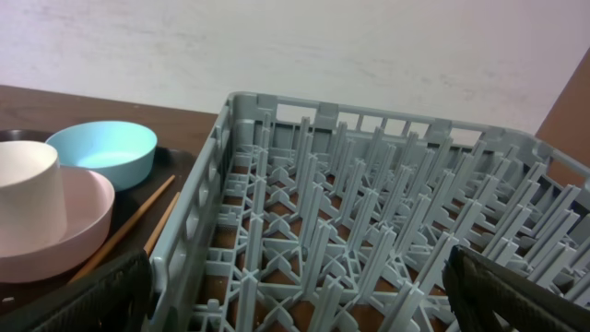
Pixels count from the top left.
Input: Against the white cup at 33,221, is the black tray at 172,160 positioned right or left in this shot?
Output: Right.
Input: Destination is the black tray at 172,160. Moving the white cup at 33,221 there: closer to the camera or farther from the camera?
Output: Farther.
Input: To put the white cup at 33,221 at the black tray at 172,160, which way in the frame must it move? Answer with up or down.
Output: Up.
